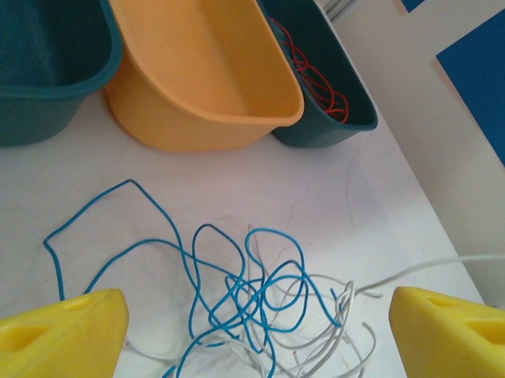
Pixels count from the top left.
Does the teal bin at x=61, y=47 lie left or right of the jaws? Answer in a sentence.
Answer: For alignment with the teal bin at x=61, y=47, the direction of travel is left.
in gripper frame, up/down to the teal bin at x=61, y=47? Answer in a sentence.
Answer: The gripper-frame vertical offset from the gripper line to the teal bin at x=61, y=47 comes out to 68 millimetres up.
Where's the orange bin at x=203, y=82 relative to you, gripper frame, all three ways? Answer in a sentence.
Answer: The three-part move needed to put the fingertips on the orange bin at x=203, y=82 is 51 millimetres to the left, 35 millimetres up and 244 millimetres forward.
